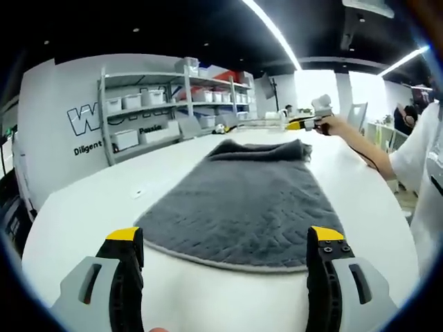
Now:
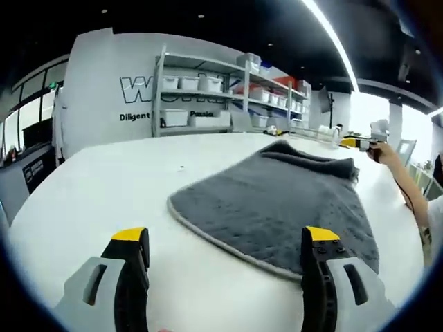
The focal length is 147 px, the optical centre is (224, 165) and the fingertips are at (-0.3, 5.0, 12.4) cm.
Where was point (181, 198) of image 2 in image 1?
[144, 223]
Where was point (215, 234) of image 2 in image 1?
[178, 248]
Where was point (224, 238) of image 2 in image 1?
[186, 250]
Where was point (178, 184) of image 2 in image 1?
[139, 210]
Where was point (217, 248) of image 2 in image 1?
[181, 260]
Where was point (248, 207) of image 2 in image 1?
[205, 214]
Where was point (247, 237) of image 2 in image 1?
[206, 243]
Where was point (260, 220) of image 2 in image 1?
[217, 225]
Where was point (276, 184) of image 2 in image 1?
[227, 185]
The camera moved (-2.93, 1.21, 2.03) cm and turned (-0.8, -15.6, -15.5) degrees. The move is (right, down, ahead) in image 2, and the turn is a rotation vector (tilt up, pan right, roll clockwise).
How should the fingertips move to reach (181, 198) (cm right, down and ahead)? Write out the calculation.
Same point in image 1: (144, 223)
Lens distortion: too large to triangulate
Depth ≈ 21.6 cm
Right of the camera ≈ -6.6 cm
Down from the camera ≈ 5.2 cm
Offset = (right, down, depth) − fingertips = (-6.6, 5.2, 21.6) − (-0.3, 5.0, 12.4) = (-6.3, 0.2, 9.2) cm
Would closing now pinch that exact spot? no
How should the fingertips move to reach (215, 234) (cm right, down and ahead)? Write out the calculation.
Same point in image 1: (178, 248)
Lens distortion: too large to triangulate
Depth ≈ 15.2 cm
Right of the camera ≈ -1.0 cm
Down from the camera ≈ 7.8 cm
Offset = (right, down, depth) − fingertips = (-1.0, 7.8, 15.2) − (-0.3, 5.0, 12.4) = (-0.7, 2.8, 2.8) cm
Would closing now pinch that exact spot? no
